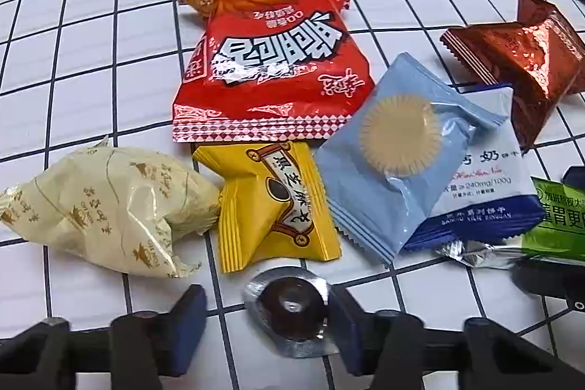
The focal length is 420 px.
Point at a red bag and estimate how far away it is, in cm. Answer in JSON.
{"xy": [271, 63], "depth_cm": 18.4}
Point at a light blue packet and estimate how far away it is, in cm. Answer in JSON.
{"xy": [400, 153], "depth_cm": 16.3}
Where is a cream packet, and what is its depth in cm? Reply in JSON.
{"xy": [110, 208], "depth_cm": 13.3}
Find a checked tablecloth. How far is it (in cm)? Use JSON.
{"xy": [93, 8], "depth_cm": 23.7}
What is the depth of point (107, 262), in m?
0.140
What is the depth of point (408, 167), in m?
0.162
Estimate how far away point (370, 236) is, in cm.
17.0
